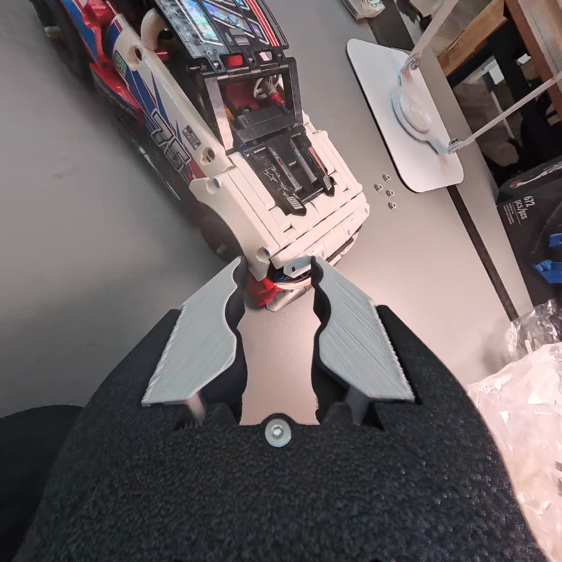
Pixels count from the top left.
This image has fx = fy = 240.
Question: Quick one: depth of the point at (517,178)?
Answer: I'd estimate 41.4 cm.

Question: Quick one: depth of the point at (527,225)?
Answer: I'd estimate 38.1 cm.

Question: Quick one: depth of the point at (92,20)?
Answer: I'd estimate 12.7 cm.

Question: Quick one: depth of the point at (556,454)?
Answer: I'd estimate 23.9 cm.

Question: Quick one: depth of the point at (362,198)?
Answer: I'd estimate 18.2 cm.

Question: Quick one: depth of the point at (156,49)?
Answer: I'd estimate 13.1 cm.

